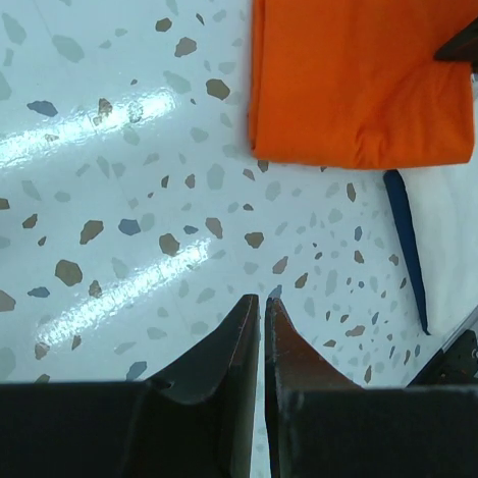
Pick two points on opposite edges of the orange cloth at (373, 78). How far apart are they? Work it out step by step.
Actual size ≈ 18.7 cm
Endpoints: (252, 78), (470, 78)
Size in pixels = 470 − 252 = 218 px
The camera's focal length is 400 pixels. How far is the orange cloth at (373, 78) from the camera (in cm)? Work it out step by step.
Distance from the camera = focal length × actual size ÷ size in pixels = 400 × 18.7 ÷ 218 = 34.3 cm
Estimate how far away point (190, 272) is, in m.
0.314
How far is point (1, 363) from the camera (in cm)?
24.2
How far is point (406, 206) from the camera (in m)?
0.443
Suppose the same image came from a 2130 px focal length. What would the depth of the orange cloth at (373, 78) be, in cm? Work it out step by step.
Distance from the camera = focal length × actual size ÷ size in pixels = 2130 × 18.7 ÷ 218 = 182.7 cm
